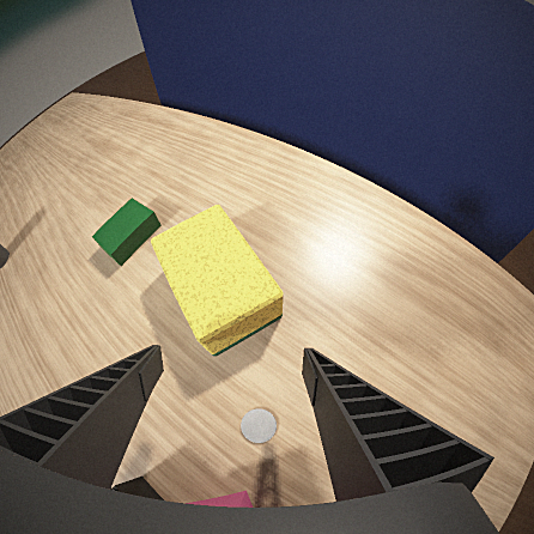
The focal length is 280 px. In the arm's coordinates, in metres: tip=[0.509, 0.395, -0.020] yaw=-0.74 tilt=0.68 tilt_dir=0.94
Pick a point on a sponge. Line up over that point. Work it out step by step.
Sponge: pixel (218, 280)
Going straight down, the gripper lands at: (244, 376)
Gap right in the picture ≈ -0.012 m
Gap up in the picture ≈ 0.052 m
Picture right, in the arm's axes = (cos(yaw), sin(yaw)) = (cos(-0.74), sin(-0.74)) = (0.738, -0.674)
Picture up, in the arm's axes = (-sin(yaw), cos(yaw)) = (0.674, 0.738)
Move = gap right * picture right + gap up * picture up = -0.012 * (0.738, -0.674) + 0.052 * (0.674, 0.738) = (0.026, 0.046) m
Target = tip + move = (0.509, 0.395) + (0.026, 0.046) = (0.535, 0.441) m
Length of the move = sqrt(0.026^2 + 0.046^2) = 0.053 m
Already lined up (within 0.02 m)? 0.053 >= 0.02, so no
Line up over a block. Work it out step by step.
Block: pixel (127, 230)
Going straight down, the gripper lands at: (244, 376)
Gap right in the picture ≈ -0.102 m
Gap up in the picture ≈ 0.113 m
Picture right, in the arm's axes = (cos(yaw), sin(yaw)) = (cos(-0.74), sin(-0.74)) = (0.738, -0.674)
Picture up, in the arm's axes = (-sin(yaw), cos(yaw)) = (0.674, 0.738)
Move = gap right * picture right + gap up * picture up = -0.102 * (0.738, -0.674) + 0.113 * (0.674, 0.738) = (0.001, 0.152) m
Target = tip + move = (0.509, 0.395) + (0.001, 0.152) = (0.510, 0.547) m
Length of the move = sqrt(0.001^2 + 0.152^2) = 0.152 m
Already lined up (within 0.02 m)? 0.152 >= 0.02, so no
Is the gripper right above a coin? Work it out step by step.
Coin: pixel (259, 425)
Going straight down, the gripper lands at: (244, 376)
Gap right in the picture ≈ 0.010 m
Gap up in the picture ≈ -0.033 m
Picture right, in the arm's axes = (cos(yaw), sin(yaw)) = (cos(-0.74), sin(-0.74)) = (0.738, -0.674)
Picture up, in the arm's axes = (-sin(yaw), cos(yaw)) = (0.674, 0.738)
Move = gap right * picture right + gap up * picture up = 0.010 * (0.738, -0.674) + (-0.033) * (0.674, 0.738) = (-0.015, -0.031) m
Target = tip + move = (0.509, 0.395) + (-0.015, -0.031) = (0.494, 0.364) m
Length of the move = sqrt((-0.015)^2 + (-0.031)^2) = 0.034 m
Lined up (within 0.02 m)? 0.034 >= 0.02, so no
